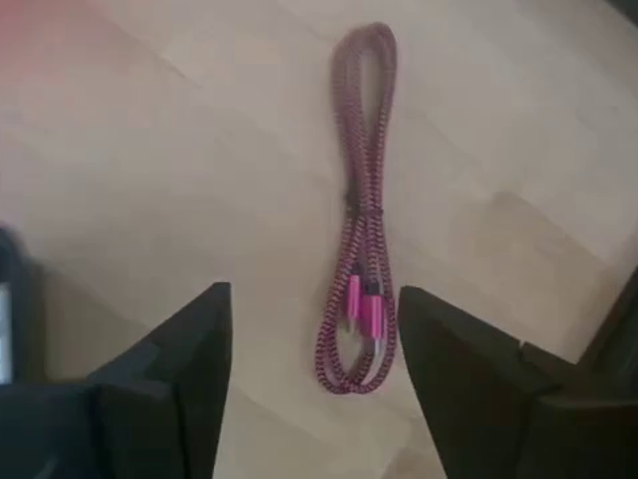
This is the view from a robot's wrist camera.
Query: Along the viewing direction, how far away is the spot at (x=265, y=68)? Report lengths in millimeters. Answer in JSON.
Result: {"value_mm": 171}
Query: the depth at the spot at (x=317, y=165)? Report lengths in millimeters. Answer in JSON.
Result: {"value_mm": 178}
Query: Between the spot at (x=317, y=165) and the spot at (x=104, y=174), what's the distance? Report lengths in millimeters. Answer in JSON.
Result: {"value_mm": 84}
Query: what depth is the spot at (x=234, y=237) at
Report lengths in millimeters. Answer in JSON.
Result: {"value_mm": 170}
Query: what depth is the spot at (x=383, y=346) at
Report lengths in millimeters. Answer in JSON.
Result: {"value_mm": 183}
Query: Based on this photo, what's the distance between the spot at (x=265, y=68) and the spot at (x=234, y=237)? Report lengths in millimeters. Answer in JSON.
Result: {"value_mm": 69}
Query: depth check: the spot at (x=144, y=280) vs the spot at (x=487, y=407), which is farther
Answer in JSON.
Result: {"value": "spot at (x=144, y=280)"}
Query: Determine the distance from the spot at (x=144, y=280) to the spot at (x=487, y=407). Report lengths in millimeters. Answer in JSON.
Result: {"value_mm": 133}
